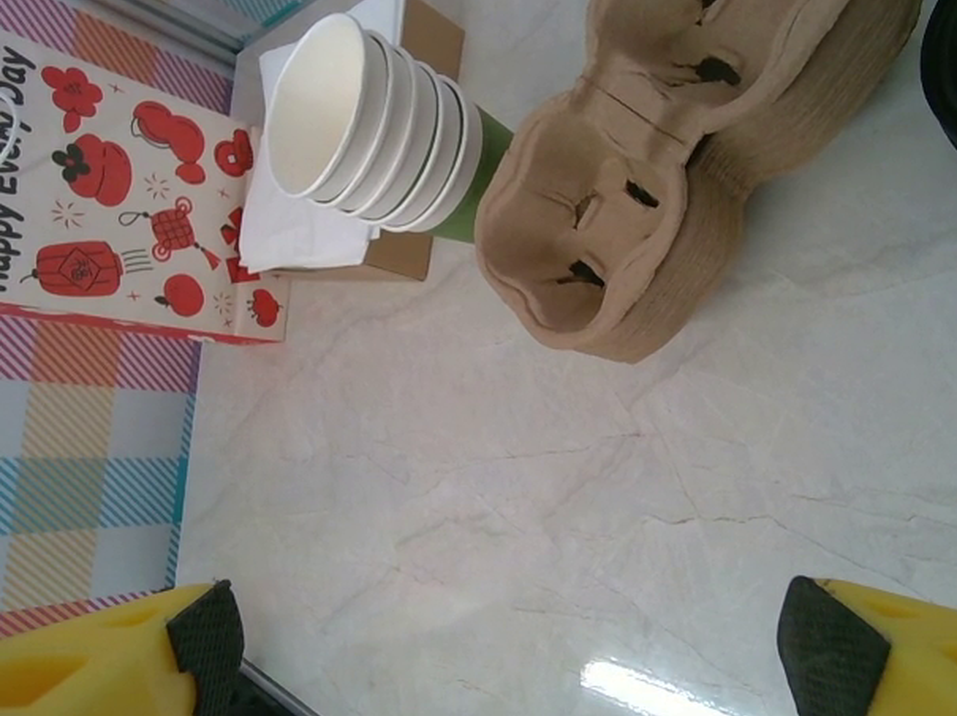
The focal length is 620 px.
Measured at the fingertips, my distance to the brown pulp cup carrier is 237 millimetres.
